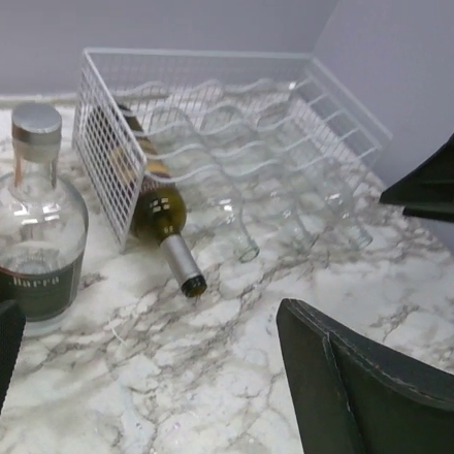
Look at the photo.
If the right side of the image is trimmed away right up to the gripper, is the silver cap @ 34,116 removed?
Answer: no
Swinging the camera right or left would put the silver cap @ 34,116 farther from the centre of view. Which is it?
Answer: right
